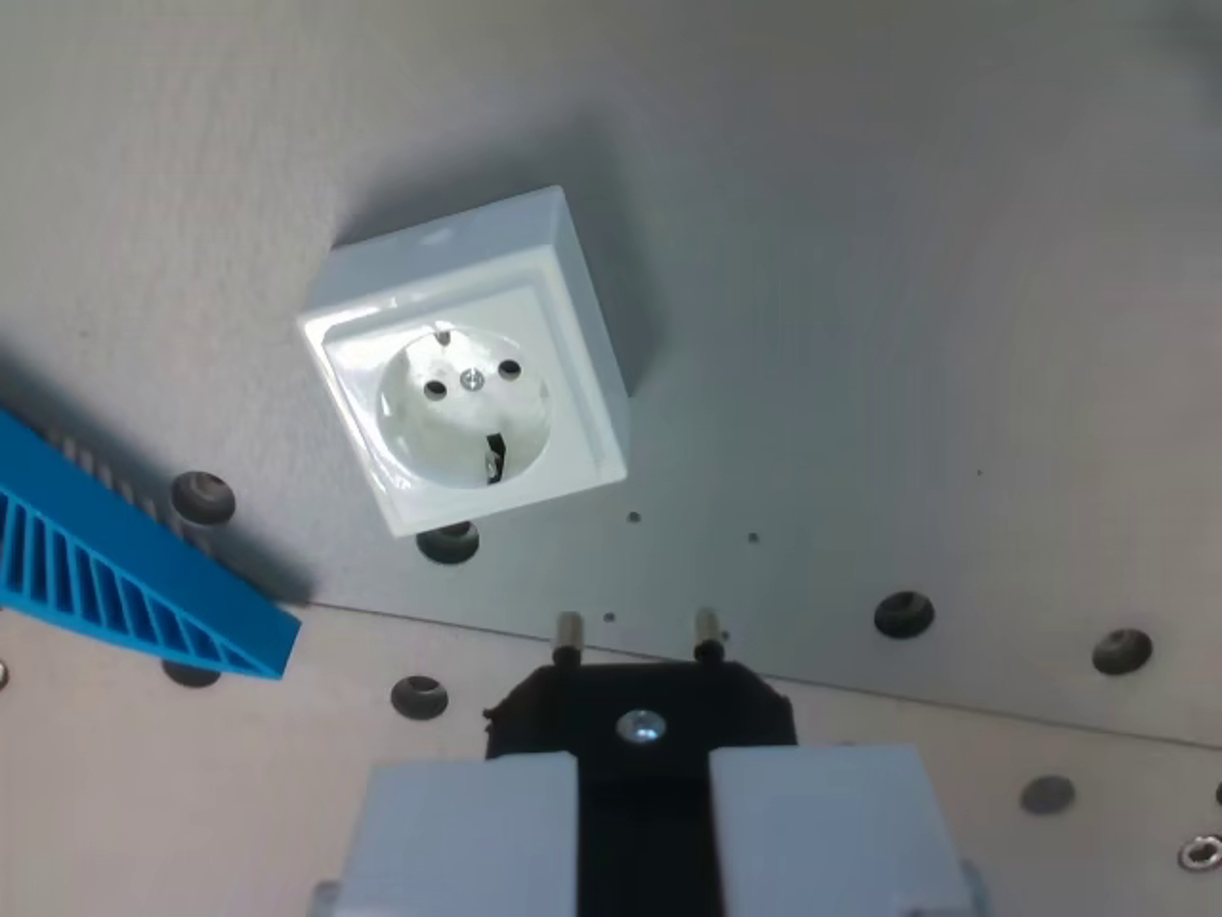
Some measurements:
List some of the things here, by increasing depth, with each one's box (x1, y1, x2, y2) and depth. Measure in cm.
- white power socket: [300, 187, 628, 537]; 27.8 cm
- blue plastic part: [0, 411, 300, 678]; 30.8 cm

